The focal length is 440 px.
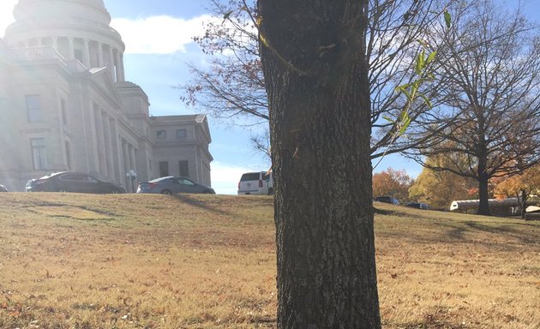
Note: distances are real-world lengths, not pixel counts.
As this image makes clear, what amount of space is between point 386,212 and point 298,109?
20110 mm

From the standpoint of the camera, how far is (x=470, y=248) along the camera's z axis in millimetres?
11281

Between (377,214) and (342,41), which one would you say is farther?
(377,214)

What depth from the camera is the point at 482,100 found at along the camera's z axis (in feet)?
64.9

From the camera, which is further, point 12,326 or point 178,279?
point 178,279

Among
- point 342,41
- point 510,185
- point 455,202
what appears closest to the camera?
point 342,41

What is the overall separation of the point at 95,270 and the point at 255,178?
2397cm

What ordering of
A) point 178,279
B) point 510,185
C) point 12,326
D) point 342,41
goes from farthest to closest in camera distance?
point 510,185, point 178,279, point 12,326, point 342,41

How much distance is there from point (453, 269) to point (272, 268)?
129 inches

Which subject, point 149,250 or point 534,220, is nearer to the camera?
point 149,250

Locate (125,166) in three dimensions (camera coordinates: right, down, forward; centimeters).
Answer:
(-2009, 30, 6100)

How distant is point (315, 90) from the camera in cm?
226

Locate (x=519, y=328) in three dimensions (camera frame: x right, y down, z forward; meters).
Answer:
(2.25, 1.47, 3.94)

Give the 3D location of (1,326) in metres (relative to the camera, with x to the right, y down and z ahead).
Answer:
(-2.30, 1.38, 3.75)

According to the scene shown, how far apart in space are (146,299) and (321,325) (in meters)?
3.07

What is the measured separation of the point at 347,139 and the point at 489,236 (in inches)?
565

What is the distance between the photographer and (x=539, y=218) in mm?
22359

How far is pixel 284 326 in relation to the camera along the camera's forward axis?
7.73 feet

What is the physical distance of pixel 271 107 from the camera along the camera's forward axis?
96.4 inches

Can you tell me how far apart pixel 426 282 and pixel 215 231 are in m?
7.71

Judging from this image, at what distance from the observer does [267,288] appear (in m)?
5.57

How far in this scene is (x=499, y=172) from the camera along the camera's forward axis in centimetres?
2714

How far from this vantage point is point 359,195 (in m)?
2.30
